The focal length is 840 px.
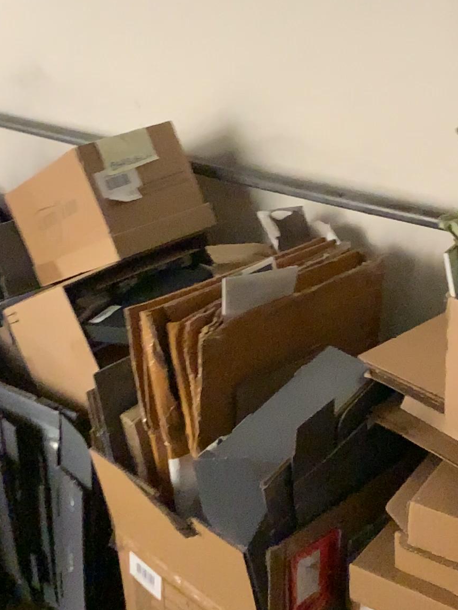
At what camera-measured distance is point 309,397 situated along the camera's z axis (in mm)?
1327

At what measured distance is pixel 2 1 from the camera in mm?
2368

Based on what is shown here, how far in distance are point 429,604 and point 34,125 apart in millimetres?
1802

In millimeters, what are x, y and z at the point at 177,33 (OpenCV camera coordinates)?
(-118, -625, 1946)

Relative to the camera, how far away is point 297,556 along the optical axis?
4.40ft

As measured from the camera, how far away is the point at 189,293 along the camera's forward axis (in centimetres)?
148

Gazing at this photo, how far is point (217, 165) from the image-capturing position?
1.99 m

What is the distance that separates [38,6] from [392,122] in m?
1.13

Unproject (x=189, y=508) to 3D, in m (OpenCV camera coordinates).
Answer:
(-0.07, 0.36, 1.50)

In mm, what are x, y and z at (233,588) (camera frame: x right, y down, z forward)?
(8, 460, 1375)

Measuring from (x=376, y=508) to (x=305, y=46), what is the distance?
0.92 m

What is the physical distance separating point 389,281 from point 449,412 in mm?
596

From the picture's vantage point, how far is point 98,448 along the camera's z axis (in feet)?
5.76

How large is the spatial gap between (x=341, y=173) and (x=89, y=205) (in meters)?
0.53

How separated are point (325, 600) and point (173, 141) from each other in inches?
42.0

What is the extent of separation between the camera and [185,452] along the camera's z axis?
1458 mm

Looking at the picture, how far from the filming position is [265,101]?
183 centimetres

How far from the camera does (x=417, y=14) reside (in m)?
1.52
